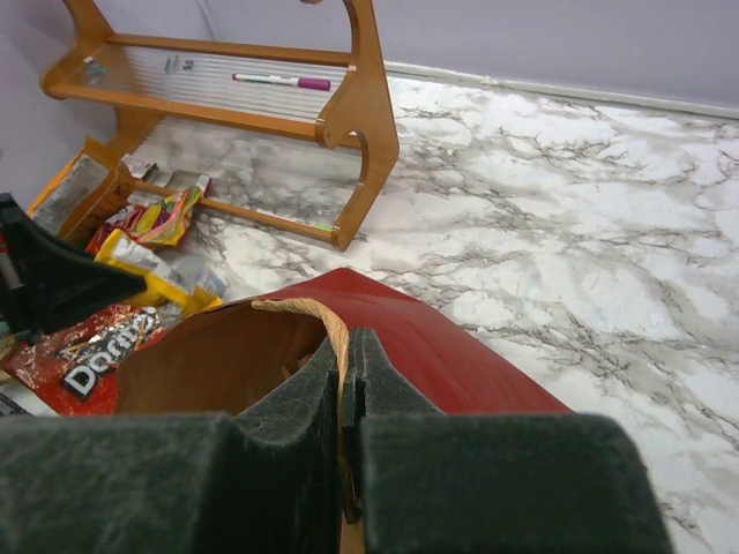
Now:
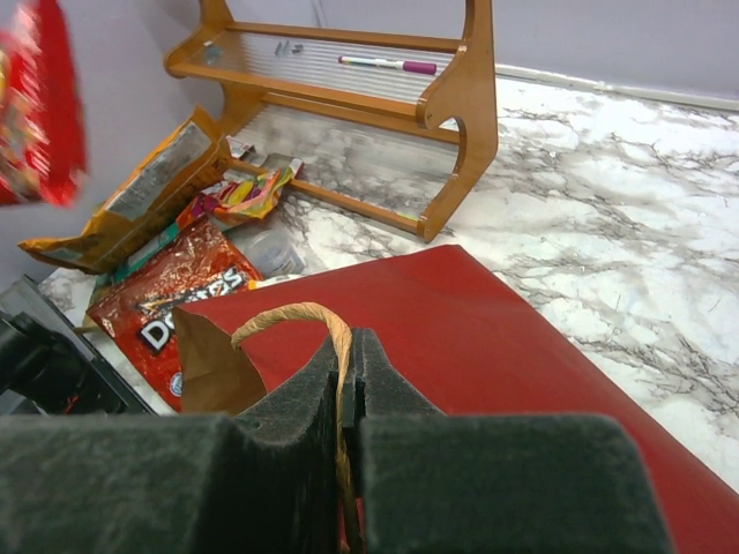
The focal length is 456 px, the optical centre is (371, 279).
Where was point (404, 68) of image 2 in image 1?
[299, 85]
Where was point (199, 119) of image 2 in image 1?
[91, 150]
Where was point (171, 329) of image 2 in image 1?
[98, 372]
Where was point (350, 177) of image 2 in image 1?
[260, 189]
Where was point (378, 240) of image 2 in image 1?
[295, 252]
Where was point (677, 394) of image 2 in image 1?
[570, 366]
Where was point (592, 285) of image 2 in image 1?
[495, 276]
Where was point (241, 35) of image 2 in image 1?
[125, 48]
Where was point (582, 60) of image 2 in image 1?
[468, 57]
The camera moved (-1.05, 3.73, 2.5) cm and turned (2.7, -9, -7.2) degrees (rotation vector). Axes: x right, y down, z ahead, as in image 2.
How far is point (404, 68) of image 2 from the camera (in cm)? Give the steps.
In image 1: (299, 85)
Lens distortion: small
Corrected for the turn = (299, 85) rotated by (-2.7, 9, 7.2) degrees = (395, 109)
Disparity in y = 109 − 68 = 41 px
Pixels from centre = 109 − 279 = -170 px
Depth = (focal length × move down − pixels from centre × move ahead) / disparity = (456 × 3.73 − (-170) × 2.5) / 41 = (1700.88 − (-425)) / 41 = 2125.88 / 41 = 51.9 cm
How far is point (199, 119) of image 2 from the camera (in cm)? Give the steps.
In image 1: (91, 150)
Lens distortion: small
Corrected for the turn = (91, 150) rotated by (-2.7, 9, 7.2) degrees = (199, 155)
Disparity in y = 155 − 119 = 36 px
Pixels from centre = 155 − 279 = -124 px
Depth = (focal length × move down − pixels from centre × move ahead) / disparity = (456 × 3.73 − (-124) × 2.5) / 36 = (1700.88 − (-310)) / 36 = 2010.88 / 36 = 55.9 cm
